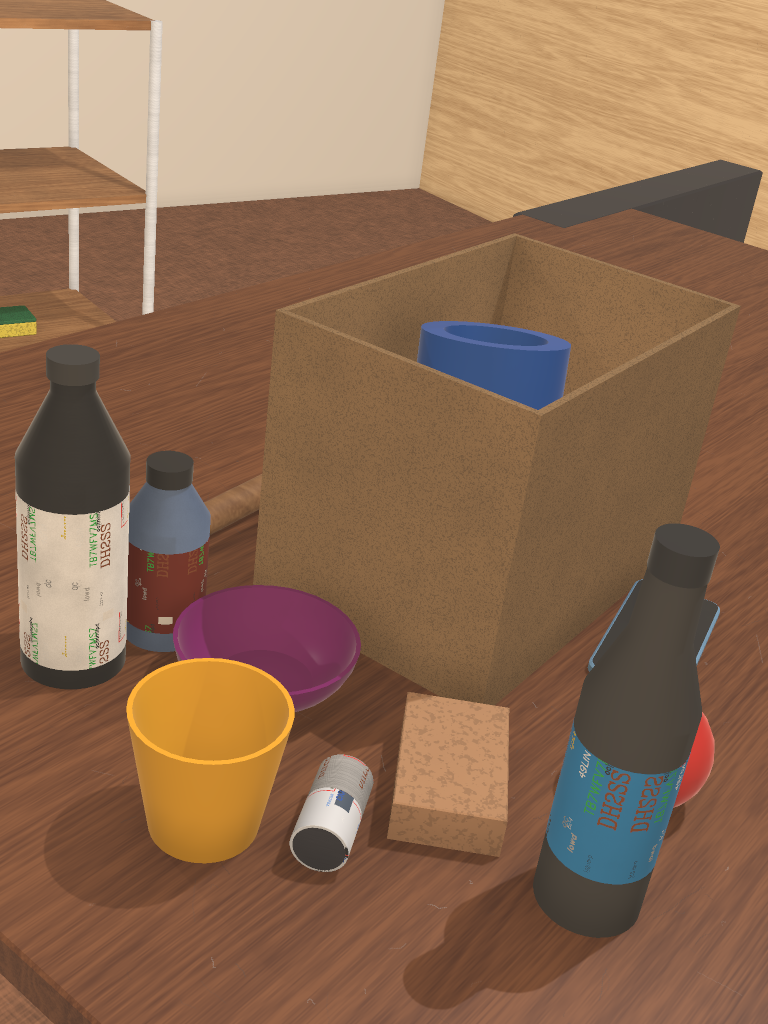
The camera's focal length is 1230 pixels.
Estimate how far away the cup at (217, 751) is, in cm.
67.4
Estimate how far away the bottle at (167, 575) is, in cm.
84.3
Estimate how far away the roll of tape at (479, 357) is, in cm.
86.9
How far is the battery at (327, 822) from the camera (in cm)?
69.8
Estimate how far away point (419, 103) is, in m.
5.050
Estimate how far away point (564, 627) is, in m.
0.874
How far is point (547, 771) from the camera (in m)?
0.767
